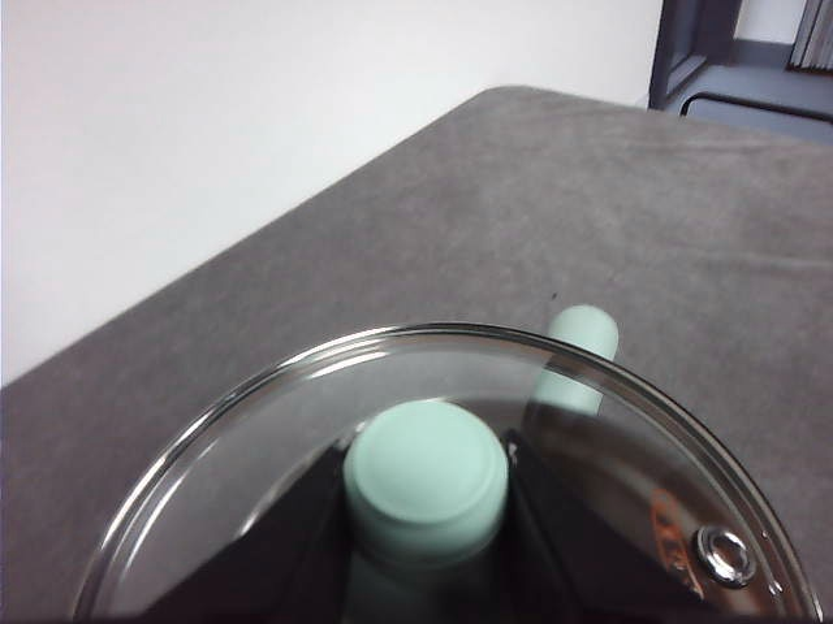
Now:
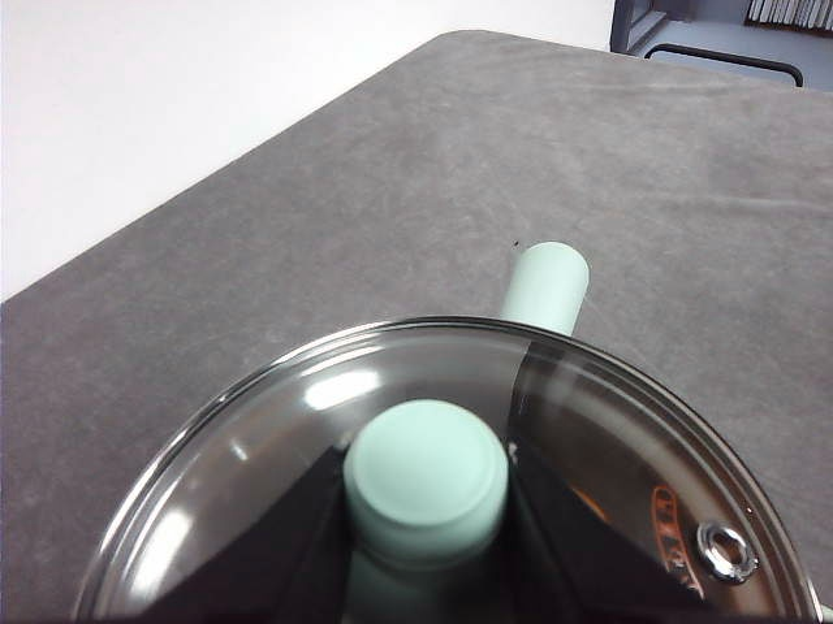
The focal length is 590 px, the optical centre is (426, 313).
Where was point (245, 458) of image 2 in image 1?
hidden
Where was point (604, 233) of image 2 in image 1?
[639, 289]
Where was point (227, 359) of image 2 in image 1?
hidden
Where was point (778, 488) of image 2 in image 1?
[803, 547]
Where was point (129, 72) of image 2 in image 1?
[204, 132]
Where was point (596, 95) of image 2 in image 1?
[634, 152]
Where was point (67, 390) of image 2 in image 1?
[138, 422]
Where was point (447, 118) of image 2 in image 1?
[489, 173]
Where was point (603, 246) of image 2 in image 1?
[637, 301]
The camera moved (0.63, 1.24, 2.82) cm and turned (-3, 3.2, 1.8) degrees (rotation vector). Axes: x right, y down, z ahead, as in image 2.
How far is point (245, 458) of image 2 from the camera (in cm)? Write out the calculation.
Match in image 1: hidden, so can't triangulate
Depth: about 17.2 cm
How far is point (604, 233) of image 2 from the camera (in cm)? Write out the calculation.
Match in image 1: (639, 289)
Lens distortion: small
Corrected for the turn = (639, 289) rotated by (3, -3.2, -1.8) degrees = (602, 253)
Parallax in y = 253 - 233 = 20 px
Pixels from centre = 253 - 313 = -60 px
Depth = (focal length * move down - pixels from centre * move ahead) / parallax = (590 * 1.24 - (-60) * 2.82) / 20 = (731.6 - (-169.2)) / 20 = 900.8 / 20 = 45.0 cm
